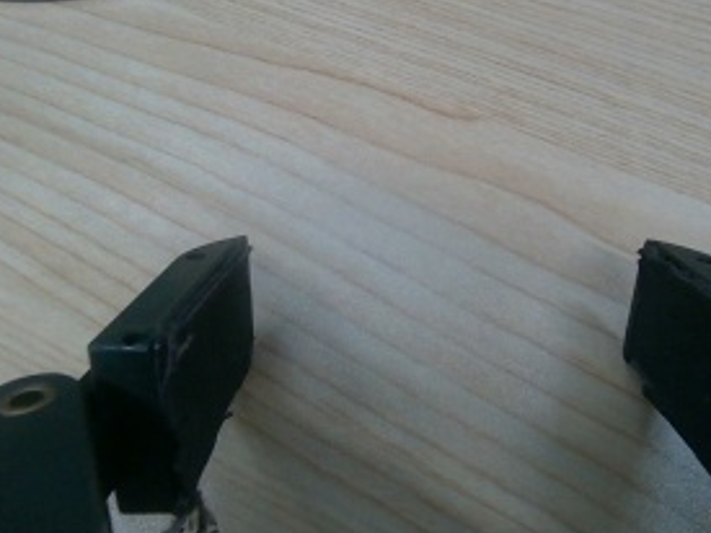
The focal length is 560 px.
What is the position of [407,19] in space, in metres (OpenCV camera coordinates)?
(0.017, -0.081, 0.180)

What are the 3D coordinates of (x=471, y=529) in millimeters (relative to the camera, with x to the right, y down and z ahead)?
(25, 56, 120)

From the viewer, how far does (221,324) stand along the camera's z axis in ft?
0.289

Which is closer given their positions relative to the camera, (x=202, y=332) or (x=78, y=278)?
(x=202, y=332)

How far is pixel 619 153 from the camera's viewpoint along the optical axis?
153 mm

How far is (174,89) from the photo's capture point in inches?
7.01

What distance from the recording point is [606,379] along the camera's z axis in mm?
129

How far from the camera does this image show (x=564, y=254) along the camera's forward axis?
0.142 metres

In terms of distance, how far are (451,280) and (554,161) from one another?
0.047 metres

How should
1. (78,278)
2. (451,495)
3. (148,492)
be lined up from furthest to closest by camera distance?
(78,278)
(451,495)
(148,492)

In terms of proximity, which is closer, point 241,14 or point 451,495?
point 451,495

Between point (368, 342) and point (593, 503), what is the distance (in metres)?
0.061

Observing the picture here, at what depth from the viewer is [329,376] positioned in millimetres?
137

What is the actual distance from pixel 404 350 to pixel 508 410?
28 mm

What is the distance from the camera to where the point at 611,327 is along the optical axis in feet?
0.439

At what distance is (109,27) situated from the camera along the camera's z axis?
0.192 m

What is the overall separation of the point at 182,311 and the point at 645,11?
0.574 feet

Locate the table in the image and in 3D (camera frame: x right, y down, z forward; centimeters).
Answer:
(458, 112), at (3.1, -4.5, 16.3)
